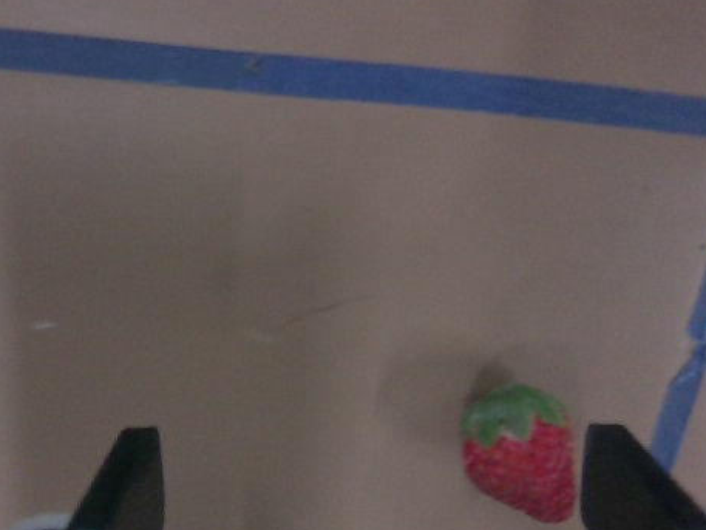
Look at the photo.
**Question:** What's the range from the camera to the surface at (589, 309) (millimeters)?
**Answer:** 209

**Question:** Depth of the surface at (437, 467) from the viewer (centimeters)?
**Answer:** 22.0

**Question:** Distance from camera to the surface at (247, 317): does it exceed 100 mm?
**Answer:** yes

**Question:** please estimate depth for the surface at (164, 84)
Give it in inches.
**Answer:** 7.0

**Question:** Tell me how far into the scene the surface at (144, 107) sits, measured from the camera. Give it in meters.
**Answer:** 0.180

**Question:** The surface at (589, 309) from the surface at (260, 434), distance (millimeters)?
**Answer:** 102

